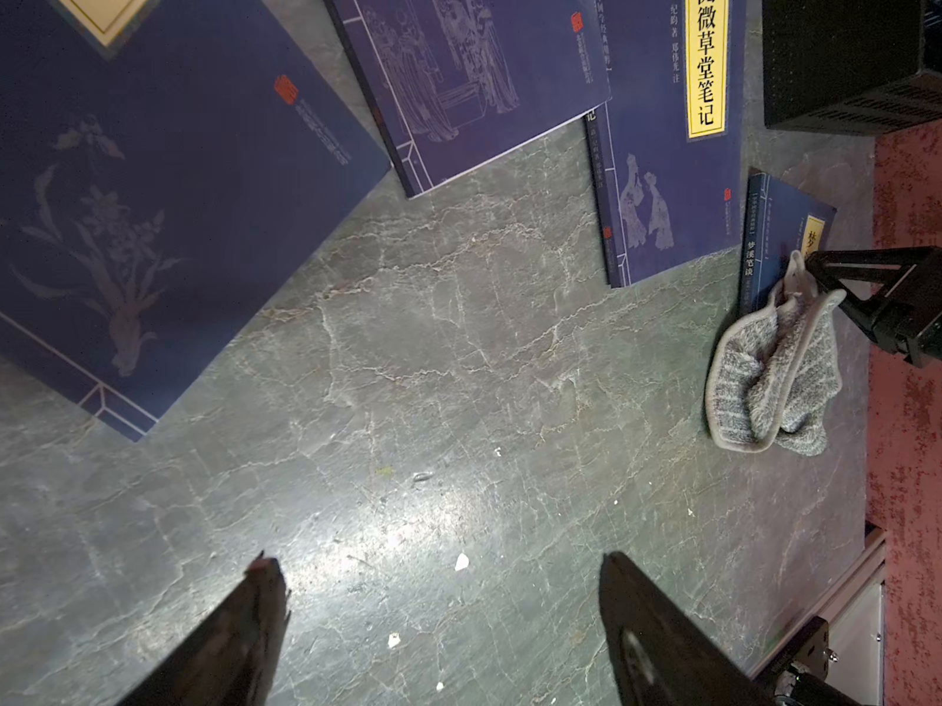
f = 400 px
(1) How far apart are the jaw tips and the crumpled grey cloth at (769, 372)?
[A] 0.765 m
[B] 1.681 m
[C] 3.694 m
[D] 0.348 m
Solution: [D]
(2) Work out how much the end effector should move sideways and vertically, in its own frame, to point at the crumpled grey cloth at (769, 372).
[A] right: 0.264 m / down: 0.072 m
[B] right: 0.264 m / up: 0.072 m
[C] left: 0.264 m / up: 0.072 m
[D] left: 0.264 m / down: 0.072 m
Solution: [A]
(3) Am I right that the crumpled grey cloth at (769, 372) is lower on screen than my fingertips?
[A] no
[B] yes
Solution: [A]
